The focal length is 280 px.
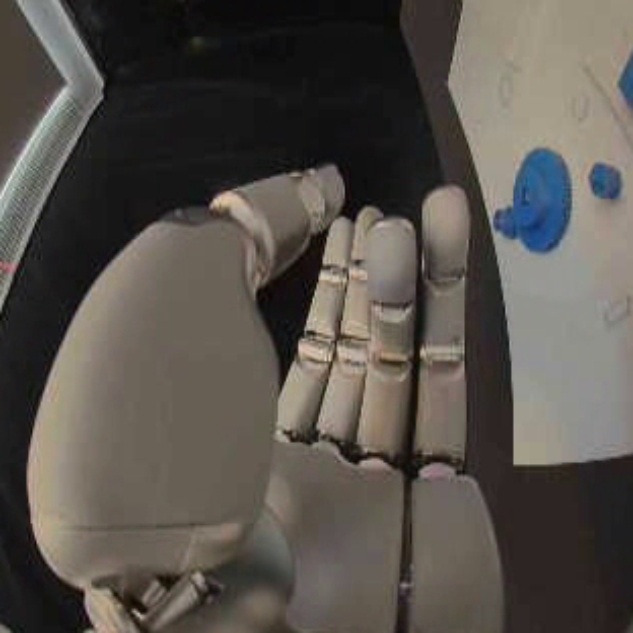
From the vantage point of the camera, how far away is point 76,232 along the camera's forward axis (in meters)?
0.742

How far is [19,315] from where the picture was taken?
66.2 centimetres

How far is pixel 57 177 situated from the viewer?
86.0 cm

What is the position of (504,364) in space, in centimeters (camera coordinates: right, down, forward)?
(19.4, 4.2, 25.6)

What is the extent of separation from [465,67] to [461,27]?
0.047m

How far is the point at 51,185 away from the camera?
838mm

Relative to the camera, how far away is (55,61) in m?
0.733

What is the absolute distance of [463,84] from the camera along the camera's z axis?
0.992 feet

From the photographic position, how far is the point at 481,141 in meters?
0.278

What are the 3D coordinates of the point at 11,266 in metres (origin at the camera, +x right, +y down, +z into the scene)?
(-1.275, -0.136, 0.690)

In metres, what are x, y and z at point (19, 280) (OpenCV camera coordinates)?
(-1.218, -0.086, 0.707)

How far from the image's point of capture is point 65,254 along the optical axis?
0.718m

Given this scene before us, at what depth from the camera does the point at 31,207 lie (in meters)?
0.755
